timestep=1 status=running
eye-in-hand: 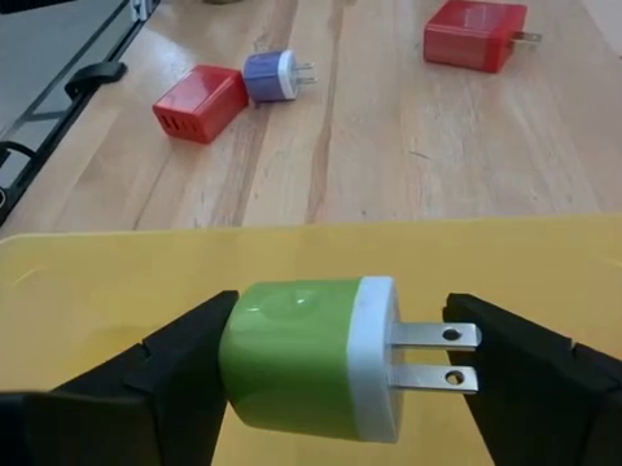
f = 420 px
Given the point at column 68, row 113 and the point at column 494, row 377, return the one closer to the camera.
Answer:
The point at column 494, row 377
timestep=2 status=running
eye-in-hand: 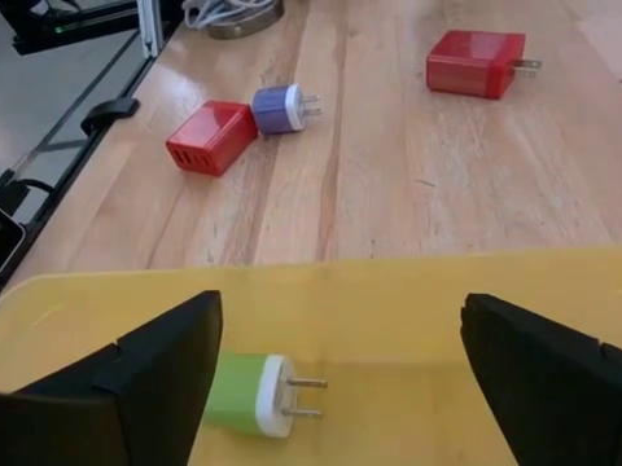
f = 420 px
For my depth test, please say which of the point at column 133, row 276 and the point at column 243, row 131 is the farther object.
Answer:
The point at column 243, row 131
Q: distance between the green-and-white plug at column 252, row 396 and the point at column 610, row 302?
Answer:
About 0.130 m
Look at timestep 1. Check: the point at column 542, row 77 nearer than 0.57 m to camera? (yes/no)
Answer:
Yes
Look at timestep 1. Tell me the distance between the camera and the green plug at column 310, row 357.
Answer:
About 0.081 m
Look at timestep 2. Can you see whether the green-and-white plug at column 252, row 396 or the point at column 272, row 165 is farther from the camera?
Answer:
The point at column 272, row 165
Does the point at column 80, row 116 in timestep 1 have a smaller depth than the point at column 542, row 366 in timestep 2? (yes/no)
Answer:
No
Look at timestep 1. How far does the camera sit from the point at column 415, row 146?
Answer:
About 0.258 m
